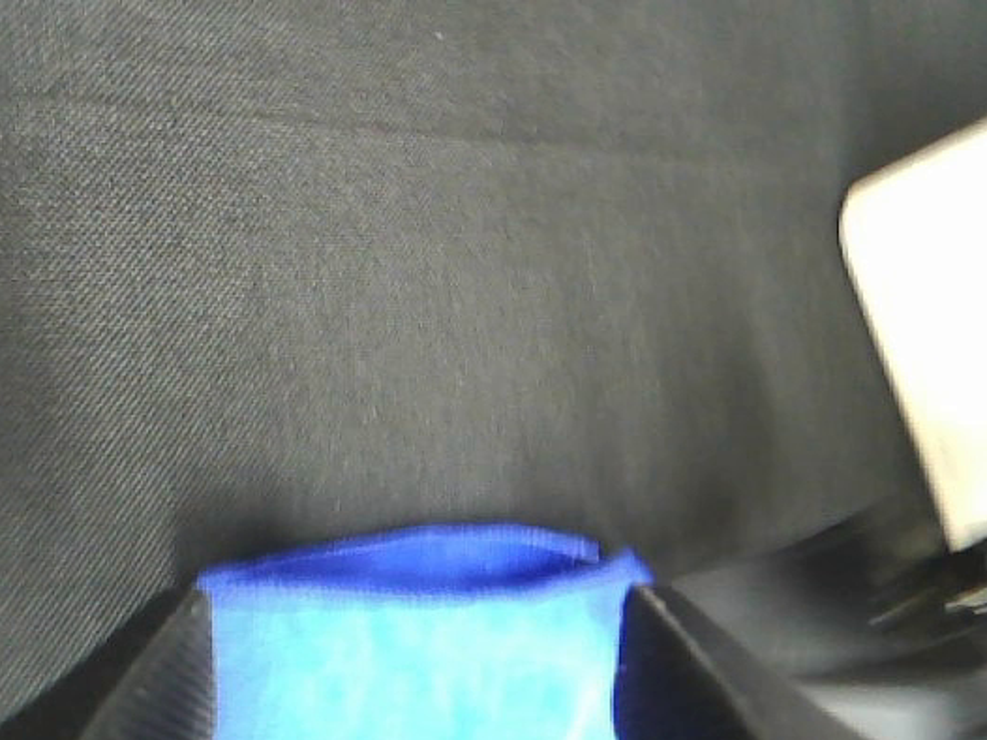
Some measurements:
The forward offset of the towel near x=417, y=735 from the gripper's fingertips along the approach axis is 13 centimeters.
